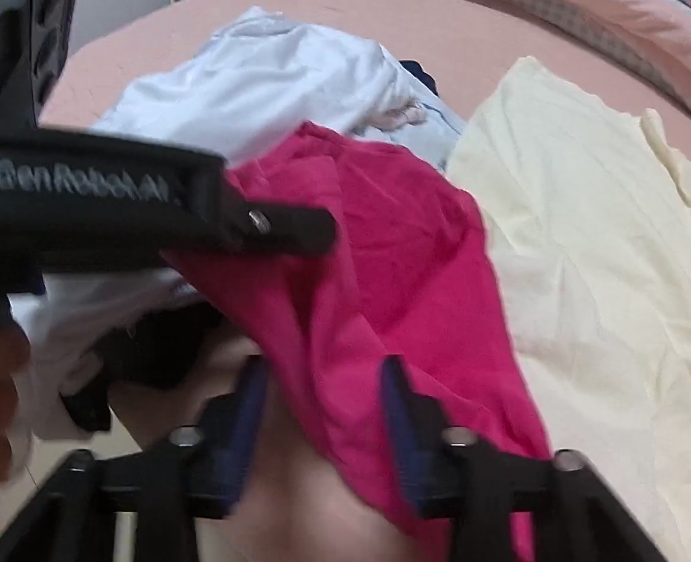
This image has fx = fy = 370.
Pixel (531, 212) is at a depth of 239 mm.
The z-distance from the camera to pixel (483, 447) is 73 mm.
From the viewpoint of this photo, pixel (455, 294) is 180 mm away.
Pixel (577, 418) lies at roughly 155 mm from the camera.
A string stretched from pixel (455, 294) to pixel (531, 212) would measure 113 mm.
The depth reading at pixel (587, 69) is 446 mm.
